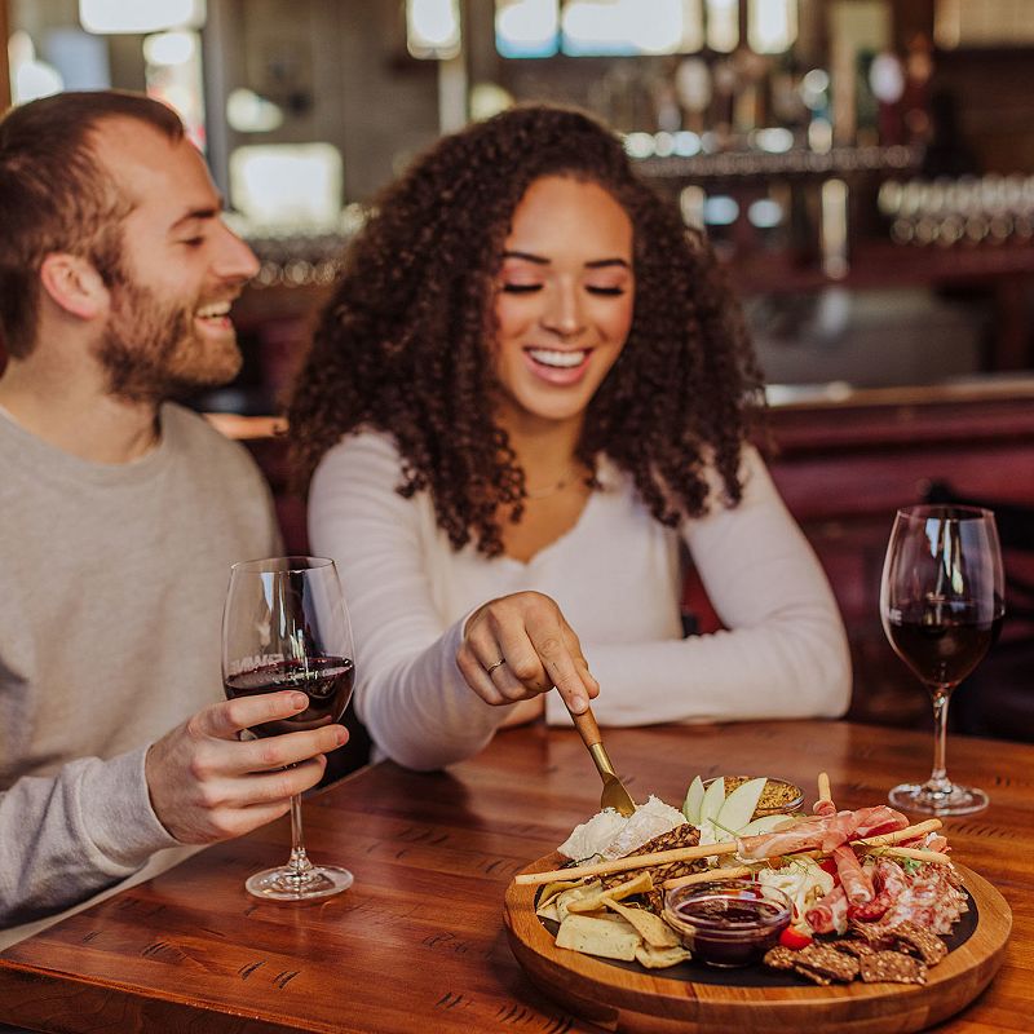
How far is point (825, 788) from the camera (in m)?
1.17
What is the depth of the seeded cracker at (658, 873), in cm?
103.9
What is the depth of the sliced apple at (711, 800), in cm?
113.5
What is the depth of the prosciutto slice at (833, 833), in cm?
104.4
